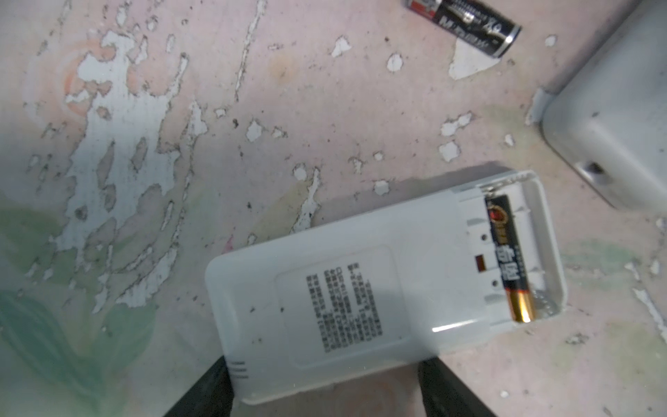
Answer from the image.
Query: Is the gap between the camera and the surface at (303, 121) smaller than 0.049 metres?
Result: no
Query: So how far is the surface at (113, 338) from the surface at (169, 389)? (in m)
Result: 0.032 metres or so.
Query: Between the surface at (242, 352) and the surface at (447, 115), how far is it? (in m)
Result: Straight line: 0.115 metres.
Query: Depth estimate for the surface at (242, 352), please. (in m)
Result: The camera is 0.079 metres from the surface at (242, 352).
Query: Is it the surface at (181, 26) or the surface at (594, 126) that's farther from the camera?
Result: Farther: the surface at (181, 26)
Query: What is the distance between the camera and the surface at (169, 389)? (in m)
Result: Depth: 0.101 metres.
